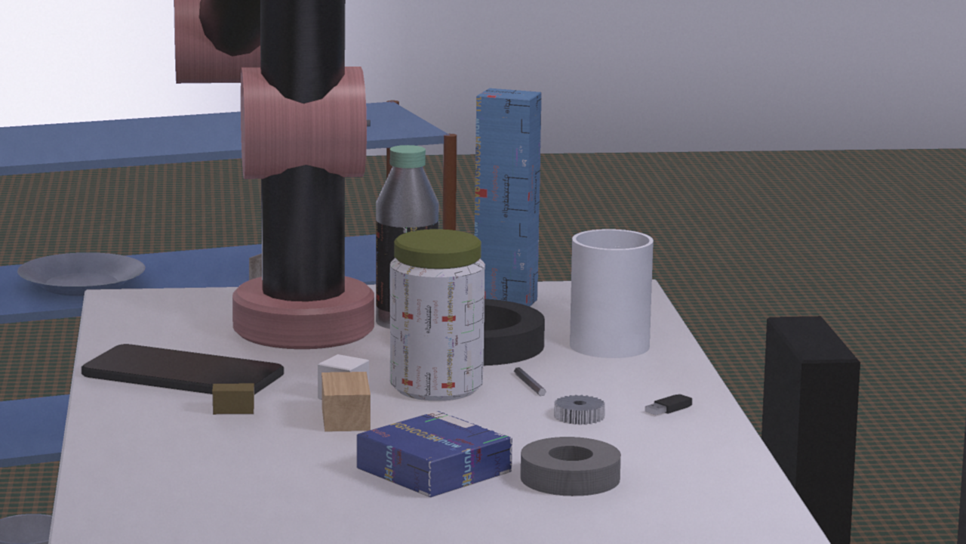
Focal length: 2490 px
distance the box located at [434, 453] to the jar located at [437, 315]: 0.20 m
distance point [512, 372] to point [265, 47]: 0.33 m
distance point [481, 190] to point [478, 452]: 0.45 m
distance point [384, 441] to point [580, 338]: 0.34 m
